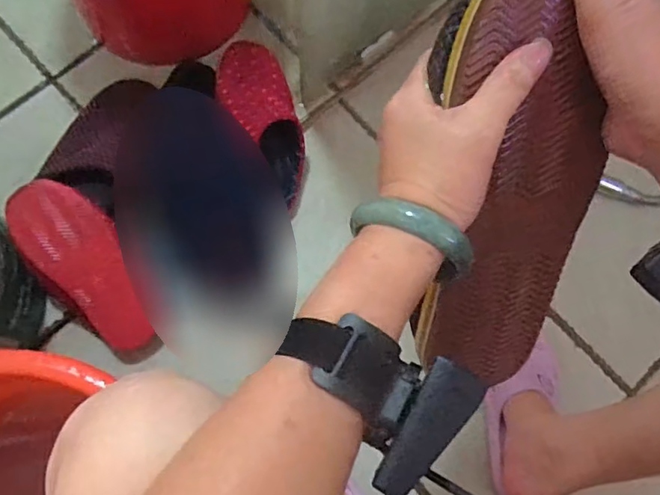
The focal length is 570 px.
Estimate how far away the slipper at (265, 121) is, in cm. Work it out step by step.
Opposite edges: (237, 41), (292, 216)
Physical size across the line of sight ≈ 25.0 cm
Size in the image = √((292 - 237)² + (216 - 41)²) = 183 px
Depth = focal length · physical size / size in the image = 570 · 25.0 / 183 = 77.9 cm
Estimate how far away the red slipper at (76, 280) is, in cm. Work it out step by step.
Opposite edges: (29, 183), (151, 355)
Physical size across the line of sight ≈ 27.2 cm
Size in the image = √((151 - 29)² + (355 - 183)²) = 211 px
Depth = focal length · physical size / size in the image = 570 · 27.2 / 211 = 73.5 cm
